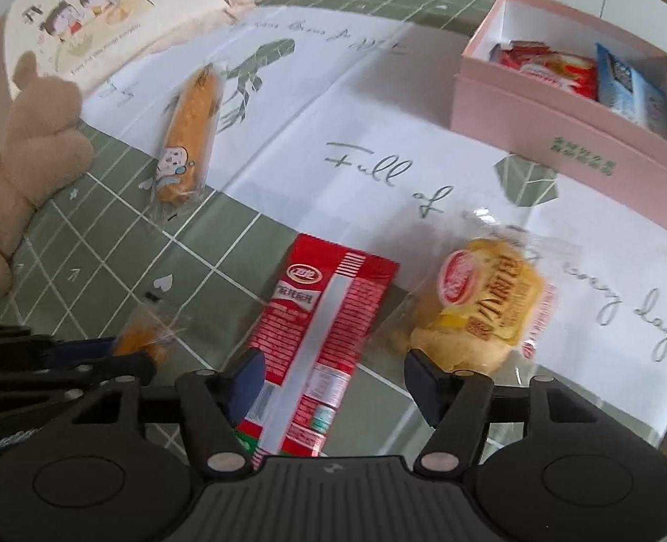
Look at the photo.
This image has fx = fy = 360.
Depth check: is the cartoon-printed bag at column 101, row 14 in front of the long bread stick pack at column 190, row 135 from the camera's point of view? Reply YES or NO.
NO
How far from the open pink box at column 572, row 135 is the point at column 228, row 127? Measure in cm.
I get 26.9 centimeters.
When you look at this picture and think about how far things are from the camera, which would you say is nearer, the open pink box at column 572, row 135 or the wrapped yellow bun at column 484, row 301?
That would be the wrapped yellow bun.
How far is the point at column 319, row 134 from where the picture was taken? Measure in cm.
About 26.6 centimeters.
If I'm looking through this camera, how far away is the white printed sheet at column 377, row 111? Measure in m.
The depth is 0.269 meters.
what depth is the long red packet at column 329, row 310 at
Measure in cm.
18.9 centimeters.
